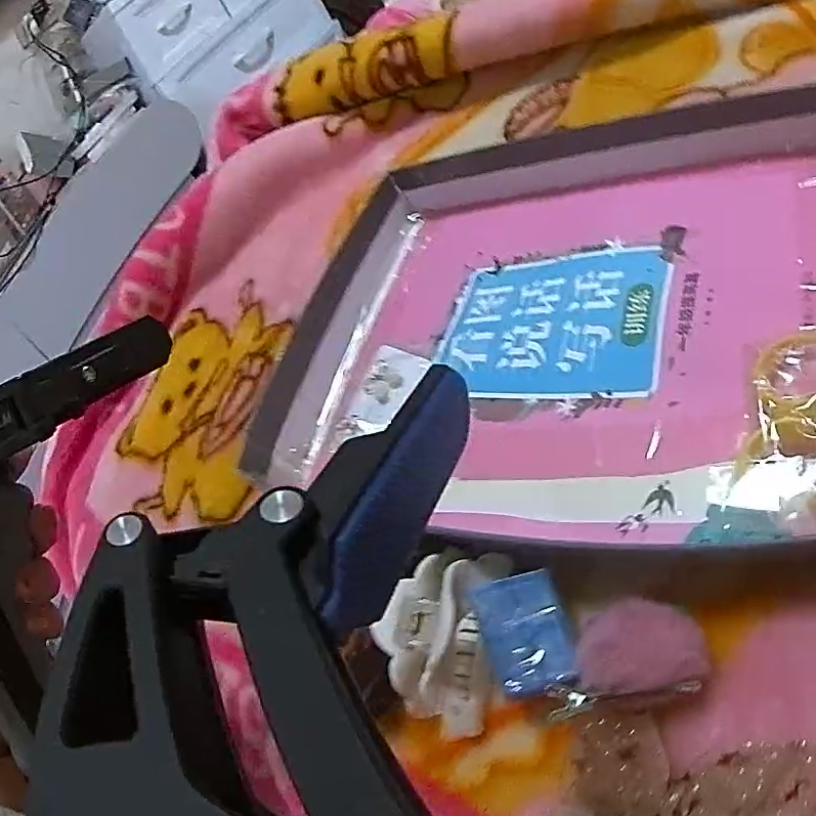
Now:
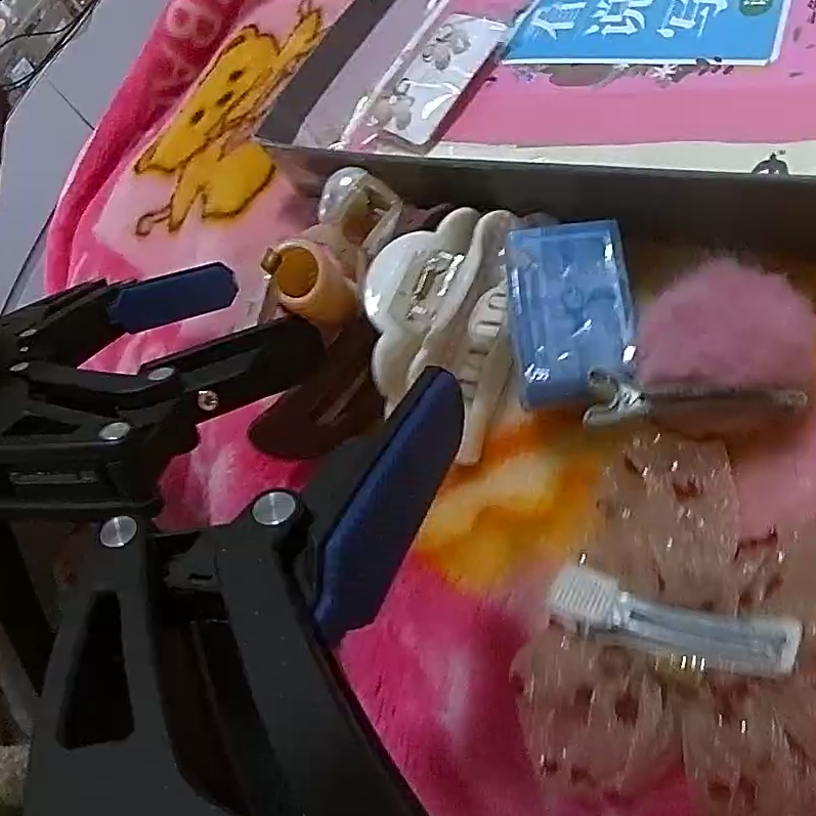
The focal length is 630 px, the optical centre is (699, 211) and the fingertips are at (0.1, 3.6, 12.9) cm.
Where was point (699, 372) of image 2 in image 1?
[621, 683]
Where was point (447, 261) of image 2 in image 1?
[430, 606]
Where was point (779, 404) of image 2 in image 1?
[681, 691]
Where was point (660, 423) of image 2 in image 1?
[604, 707]
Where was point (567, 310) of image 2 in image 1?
[524, 640]
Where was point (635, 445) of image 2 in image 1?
[587, 728]
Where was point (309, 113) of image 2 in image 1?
[276, 441]
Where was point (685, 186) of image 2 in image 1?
[590, 550]
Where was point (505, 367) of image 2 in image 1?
[487, 671]
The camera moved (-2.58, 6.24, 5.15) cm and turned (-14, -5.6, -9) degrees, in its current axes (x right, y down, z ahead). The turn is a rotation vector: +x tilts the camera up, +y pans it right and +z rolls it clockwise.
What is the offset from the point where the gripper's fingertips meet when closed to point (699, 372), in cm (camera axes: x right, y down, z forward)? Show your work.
Same point in image 1: (621, 683)
Lens distortion: too large to triangulate
Depth by eye ≈ 12.6 cm
Right of the camera = (x − centre x) × depth ÷ focal length = (699 − 699) × 12.6 ÷ 630 = 0.0 cm
Down from the camera = (y − centre y) × depth ÷ focal length = (372 − 211) × 12.6 ÷ 630 = 3.2 cm
Offset = (right, down, depth) − fingertips = (0.0, 3.2, 12.6) − (0.1, 3.6, 12.9) = (-0.1, -0.4, -0.3) cm
Would closing now pinch that exact spot? yes
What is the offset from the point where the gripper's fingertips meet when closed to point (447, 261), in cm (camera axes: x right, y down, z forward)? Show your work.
Same point in image 1: (430, 606)
Lens distortion: too large to triangulate
Depth by eye ≈ 15.4 cm
Right of the camera ≈ -6.5 cm
Down from the camera ≈ 1.3 cm
Offset = (right, down, depth) − fingertips = (-6.5, 1.3, 15.4) − (0.1, 3.6, 12.9) = (-6.6, -2.3, 2.5) cm
Would closing now pinch that exact spot? no
